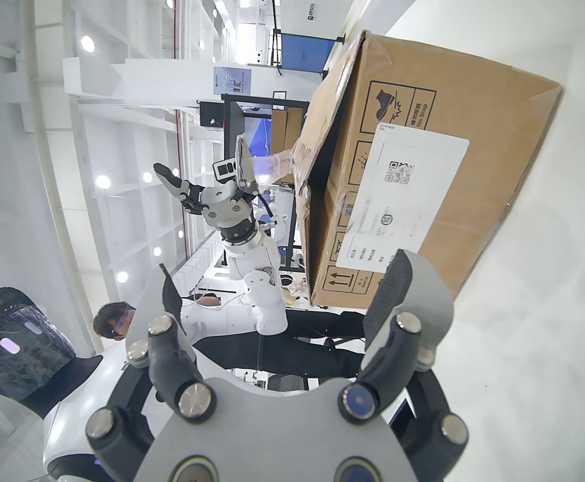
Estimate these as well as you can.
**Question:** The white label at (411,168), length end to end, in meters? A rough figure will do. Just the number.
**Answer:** 0.14

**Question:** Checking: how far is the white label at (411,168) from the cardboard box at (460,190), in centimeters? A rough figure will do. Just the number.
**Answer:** 5

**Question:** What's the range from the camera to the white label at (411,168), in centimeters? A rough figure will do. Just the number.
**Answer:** 18

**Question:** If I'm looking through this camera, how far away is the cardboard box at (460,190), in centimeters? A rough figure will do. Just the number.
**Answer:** 19

